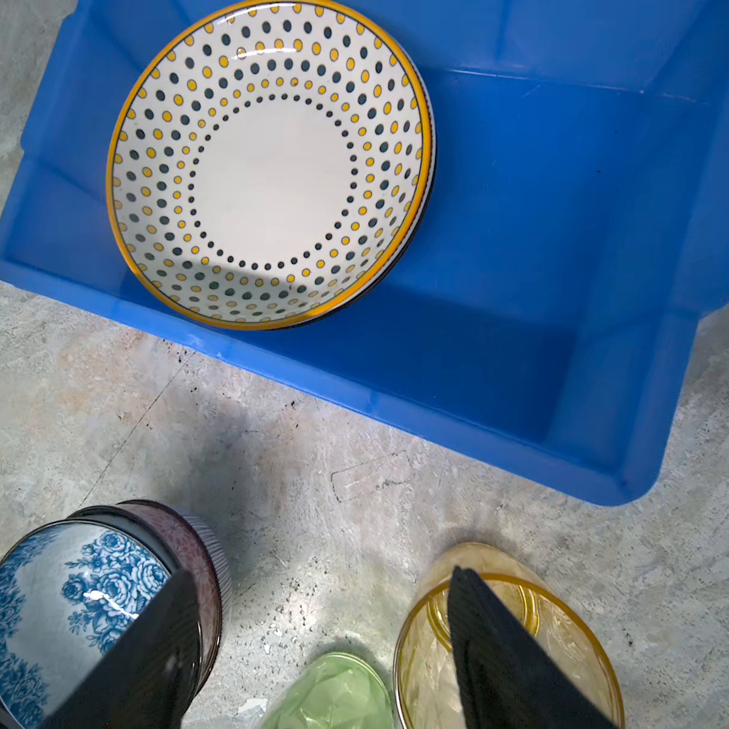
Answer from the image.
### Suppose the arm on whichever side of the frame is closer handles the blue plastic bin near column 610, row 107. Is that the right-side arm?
yes

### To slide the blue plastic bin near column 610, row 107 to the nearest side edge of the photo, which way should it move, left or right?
right

